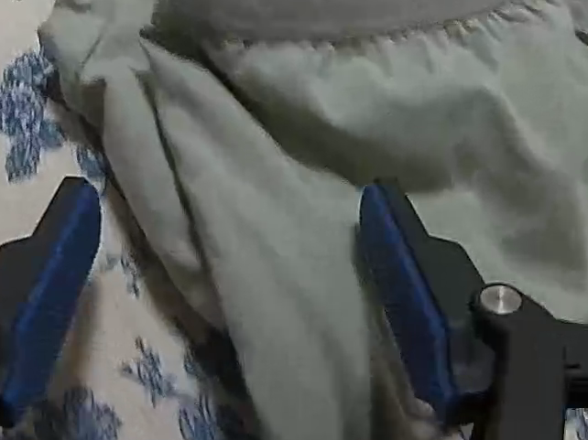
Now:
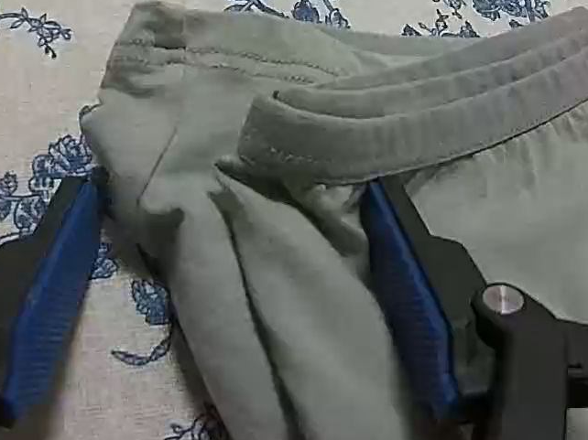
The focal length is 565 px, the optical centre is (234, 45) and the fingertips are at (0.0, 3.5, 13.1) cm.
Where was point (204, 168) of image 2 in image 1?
[124, 56]
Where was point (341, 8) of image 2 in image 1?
out of view
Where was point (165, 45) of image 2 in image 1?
out of view
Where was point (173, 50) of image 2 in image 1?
out of view
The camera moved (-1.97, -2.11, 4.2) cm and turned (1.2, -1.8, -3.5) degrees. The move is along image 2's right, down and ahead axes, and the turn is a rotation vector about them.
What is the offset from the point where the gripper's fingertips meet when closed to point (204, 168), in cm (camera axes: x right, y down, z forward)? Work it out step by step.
Same point in image 1: (124, 56)
Lens distortion: small
Corrected for the turn = (124, 56) rotated by (-1.2, 1.8, 3.5) degrees = (141, 62)
Shift in y = 62 - 168 = -106 px
Pixels from centre = 62 - 45 = 17 px
Depth = (focal length · move down - pixels from centre · move ahead) / shift = (565 · (-2.11) - 17 · 4.2) / (-106) = (-1192.15 - 71.4) / (-106) = -1263.55 / (-106) = 11.9 cm
Right of the camera = (x - centre x) · depth / focal length = (204 - 234) · 11.9 / 565 = -0.6 cm
Down from the camera = (y - centre y) · depth / focal length = (168 - 45) · 11.9 / 565 = 2.6 cm
From the fingertips = (right, down, depth) - fingertips = (-0.6, 2.6, 11.9) - (0.0, 3.5, 13.1) = (-0.6, -0.9, -1.2) cm
If I closed now, would that point be between the fingertips? maybe
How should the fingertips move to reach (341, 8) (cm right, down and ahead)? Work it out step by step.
Same point in image 1: out of view, so can't triangulate
Depth ≈ 17.8 cm
Right of the camera = (x - centre x) · depth / focal length = (341 - 234) · 17.8 / 565 = 3.4 cm
Down from the camera = (y - centre y) · depth / focal length = (8 - 45) · 17.8 / 565 = -1.2 cm
From the fingertips = (right, down, depth) - fingertips = (3.4, -1.2, 17.8) - (0.0, 3.5, 13.1) = (3.4, -4.7, 4.7) cm
If I closed now, would that point be between the fingertips? no
